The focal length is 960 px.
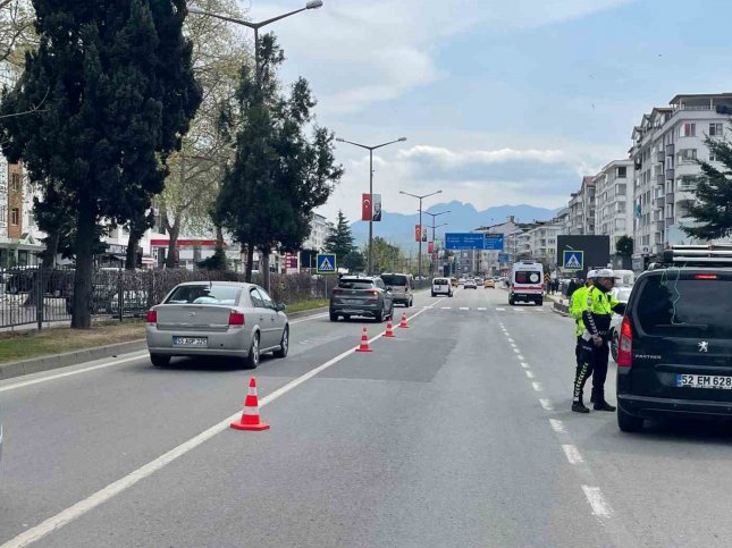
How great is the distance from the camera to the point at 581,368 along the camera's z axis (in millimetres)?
11612

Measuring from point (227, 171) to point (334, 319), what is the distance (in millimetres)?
7223

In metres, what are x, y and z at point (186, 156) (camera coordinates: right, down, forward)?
(-7.60, -5.00, 40.74)

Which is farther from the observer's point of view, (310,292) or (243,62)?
(310,292)

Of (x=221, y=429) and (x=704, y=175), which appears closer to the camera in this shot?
(x=221, y=429)

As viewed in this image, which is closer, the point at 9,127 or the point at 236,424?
the point at 236,424

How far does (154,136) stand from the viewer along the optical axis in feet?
72.8

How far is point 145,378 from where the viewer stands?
14.6 meters

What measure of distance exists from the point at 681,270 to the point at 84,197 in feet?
53.1

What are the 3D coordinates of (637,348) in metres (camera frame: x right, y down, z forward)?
(2.73, 0.75, 9.60)

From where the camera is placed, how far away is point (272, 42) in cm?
3556

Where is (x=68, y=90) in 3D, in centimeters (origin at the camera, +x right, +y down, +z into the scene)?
(-685, -424, 2219)

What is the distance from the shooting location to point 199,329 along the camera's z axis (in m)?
15.8

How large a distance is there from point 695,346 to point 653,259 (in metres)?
1.53

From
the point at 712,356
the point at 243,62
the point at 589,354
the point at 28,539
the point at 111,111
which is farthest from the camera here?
the point at 243,62

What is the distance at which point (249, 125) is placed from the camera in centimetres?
3469

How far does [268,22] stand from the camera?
110 ft

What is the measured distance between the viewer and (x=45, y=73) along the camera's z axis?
22.0m

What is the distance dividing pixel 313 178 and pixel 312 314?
604 centimetres

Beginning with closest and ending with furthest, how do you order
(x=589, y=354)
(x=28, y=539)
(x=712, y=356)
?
1. (x=28, y=539)
2. (x=712, y=356)
3. (x=589, y=354)

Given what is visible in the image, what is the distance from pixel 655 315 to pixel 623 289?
51.5ft

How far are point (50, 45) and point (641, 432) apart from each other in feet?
58.0

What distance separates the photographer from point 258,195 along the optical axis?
3511cm
